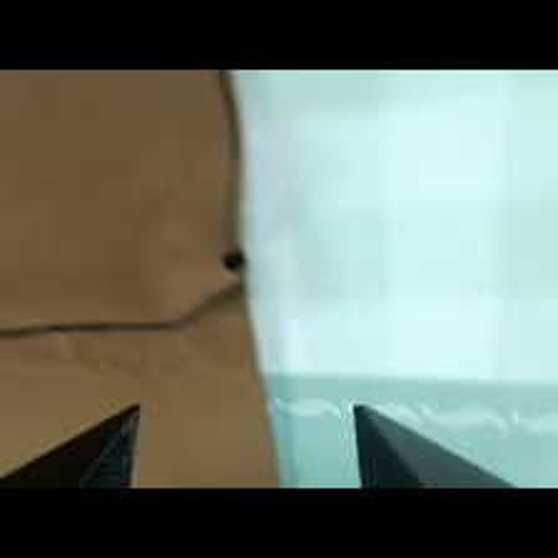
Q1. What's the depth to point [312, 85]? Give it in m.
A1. Somewhere near 0.223 m.

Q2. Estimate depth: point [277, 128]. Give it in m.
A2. Somewhere near 0.236 m.

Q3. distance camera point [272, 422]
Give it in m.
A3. Close to 0.304 m.

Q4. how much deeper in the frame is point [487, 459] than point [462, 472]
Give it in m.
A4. My estimate is 0.123 m.

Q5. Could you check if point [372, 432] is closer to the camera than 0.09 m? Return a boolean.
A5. false

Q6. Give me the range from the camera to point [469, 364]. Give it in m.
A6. 0.247 m, roughly.

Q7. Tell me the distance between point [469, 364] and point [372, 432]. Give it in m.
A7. Looks like 0.094 m.

